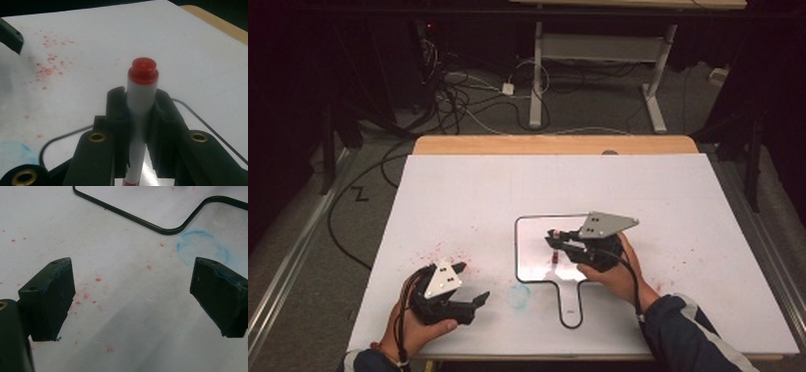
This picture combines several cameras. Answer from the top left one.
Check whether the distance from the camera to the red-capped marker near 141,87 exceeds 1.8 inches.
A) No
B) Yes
B
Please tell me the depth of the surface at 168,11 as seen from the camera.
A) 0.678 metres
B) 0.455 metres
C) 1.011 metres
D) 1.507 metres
B
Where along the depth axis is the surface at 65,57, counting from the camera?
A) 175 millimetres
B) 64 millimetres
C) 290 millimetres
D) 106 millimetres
C
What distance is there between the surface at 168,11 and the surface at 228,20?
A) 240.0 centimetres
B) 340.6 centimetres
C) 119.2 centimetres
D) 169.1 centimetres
C
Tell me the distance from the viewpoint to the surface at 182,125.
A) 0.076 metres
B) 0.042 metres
A
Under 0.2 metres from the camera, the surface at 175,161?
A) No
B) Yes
B
